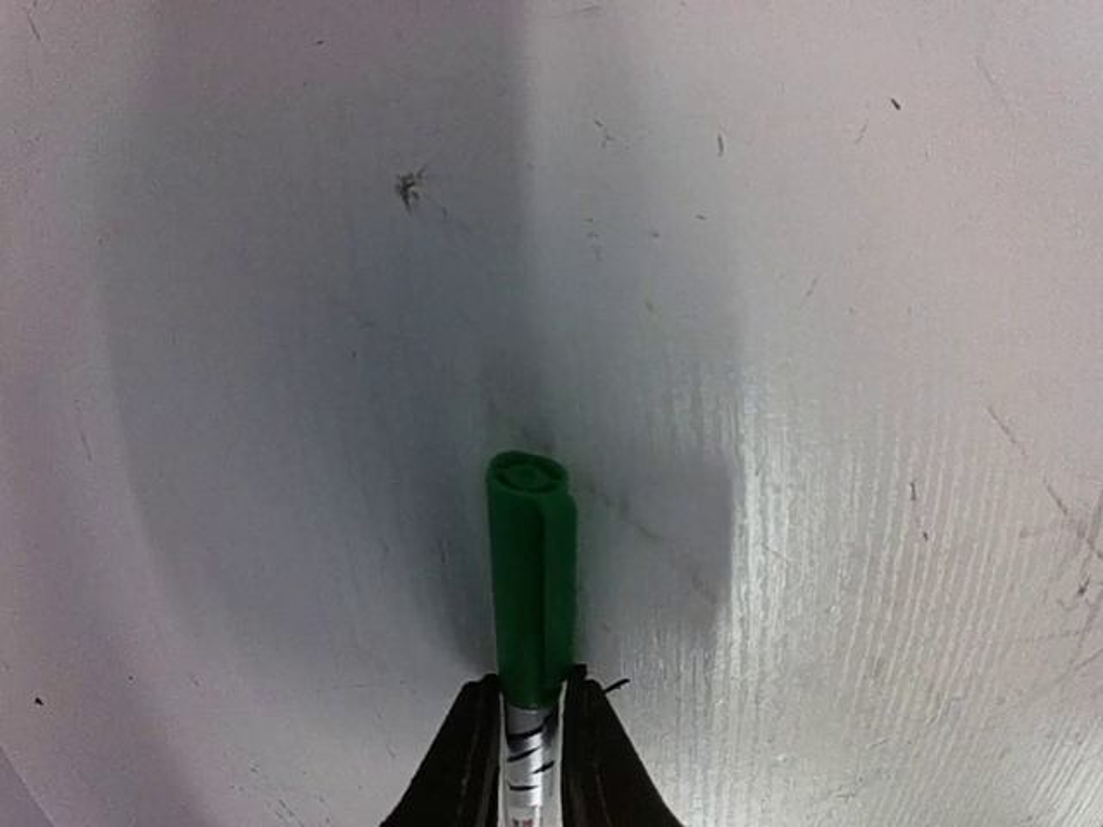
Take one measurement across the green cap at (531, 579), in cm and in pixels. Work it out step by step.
True span ≈ 1.3 cm
Edges: (494, 582), (574, 577)
Apparent span = sqrt((574 - 494)^2 + (582 - 577)^2) = 80 px
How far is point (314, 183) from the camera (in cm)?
8.5
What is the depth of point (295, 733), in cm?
11.2
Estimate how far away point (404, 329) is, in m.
0.089
